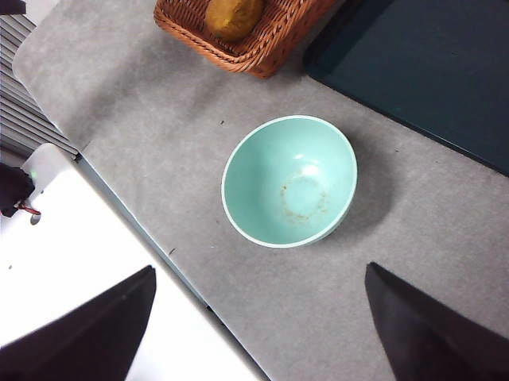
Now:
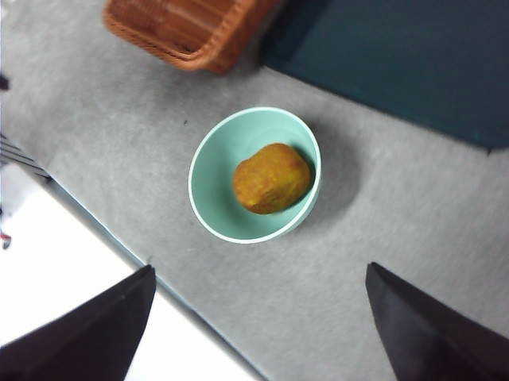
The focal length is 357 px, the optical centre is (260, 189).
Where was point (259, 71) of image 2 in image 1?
[301, 80]
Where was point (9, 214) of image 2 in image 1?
[41, 191]
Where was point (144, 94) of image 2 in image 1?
[185, 91]
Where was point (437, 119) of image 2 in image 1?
[477, 147]
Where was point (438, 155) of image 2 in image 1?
[475, 183]
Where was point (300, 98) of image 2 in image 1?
[339, 111]
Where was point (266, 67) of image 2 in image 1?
[307, 77]
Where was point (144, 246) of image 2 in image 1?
[168, 238]
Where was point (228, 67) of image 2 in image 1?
[270, 73]
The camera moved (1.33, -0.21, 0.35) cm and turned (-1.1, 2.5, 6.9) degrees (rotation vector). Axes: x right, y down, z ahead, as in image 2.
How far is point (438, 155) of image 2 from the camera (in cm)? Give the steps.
In image 1: (475, 183)
Lens distortion: small
With the camera's turn undone = (475, 183) rotated by (1.1, -2.5, -6.9) degrees = (452, 152)
Parallax in x = 452 - 438 = 14 px
Pixels from centre = 452 - 260 = 192 px
Depth = (focal length × move right - pixels from centre × move ahead) / parallax = (357 × 1.33 - 192 × 0.35) / 14 = (474.81 - 67.2) / 14 = 407.61 / 14 = 29.1 cm
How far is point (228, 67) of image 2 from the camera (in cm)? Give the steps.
In image 1: (270, 73)
Lens distortion: small
With the camera's turn undone = (270, 73) rotated by (1.1, -2.5, -6.9) degrees = (240, 66)
Parallax in x = 240 - 228 = 12 px
Pixels from centre = 240 - 260 = -20 px
Depth = (focal length × move right - pixels from centre × move ahead) / parallax = (357 × 1.33 - (-20) × 0.35) / 12 = (474.81 - (-7)) / 12 = 481.81 / 12 = 40.2 cm
